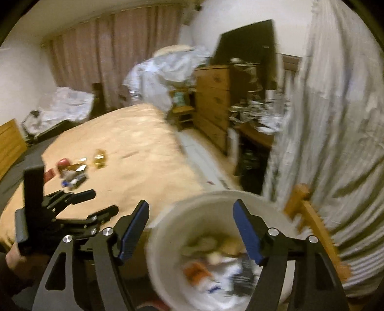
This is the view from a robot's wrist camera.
In this image, the depth of the wooden chair @ 310,221 is roughly 21.4 centimeters.
In this image, the depth of the surface at 257,259 is roughly 6.5 centimeters.
In this image, the depth of the surface at 216,265 is roughly 28.8 centimeters.
In this image, the depth of the surface at 181,171 is roughly 40.6 centimeters.
In this image, the depth of the surface at 138,78 is roughly 195.4 centimeters.
